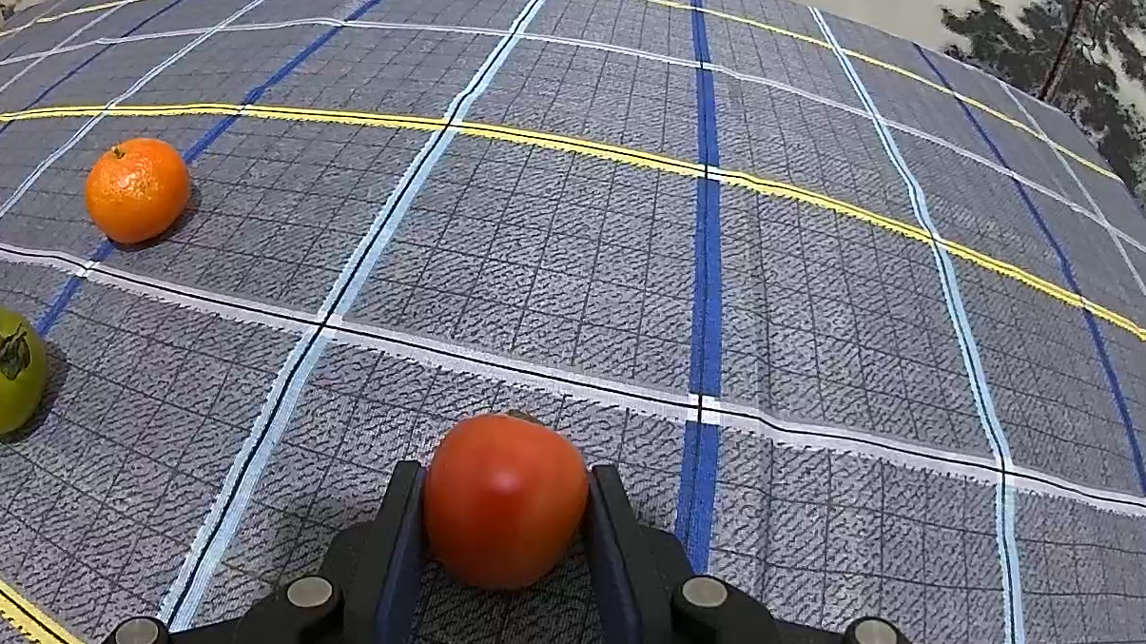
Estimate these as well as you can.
When painting this scene from back to front, would the tangerine @ x=140, y=179 be painted before the red tomato @ x=505, y=488?
yes
Is this statement true or false: the tangerine @ x=140, y=179 is not to the right of the red tomato @ x=505, y=488?
true
Which edge of the photo, right or left, is the tangerine @ x=140, y=179 farther from?
right
Suppose the left side of the image were blacked out. Would the green tomato @ x=9, y=394 be hidden?
yes
A list sorted from nearest to farthest from the camera puts the tangerine @ x=140, y=179 before the red tomato @ x=505, y=488. Is that order correct or wrong?
wrong
